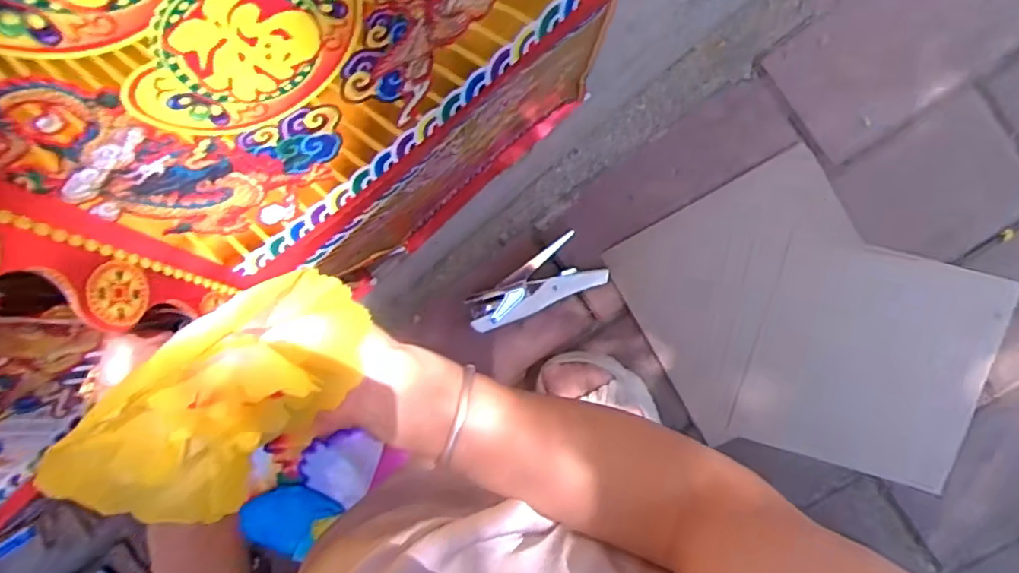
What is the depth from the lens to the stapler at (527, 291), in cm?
67.8
